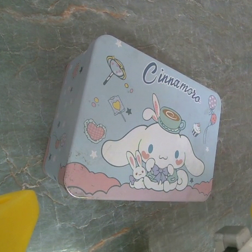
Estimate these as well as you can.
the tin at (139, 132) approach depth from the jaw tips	95 mm
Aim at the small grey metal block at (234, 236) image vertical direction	Down
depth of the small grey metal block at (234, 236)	189 mm
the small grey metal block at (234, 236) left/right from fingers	80 mm right
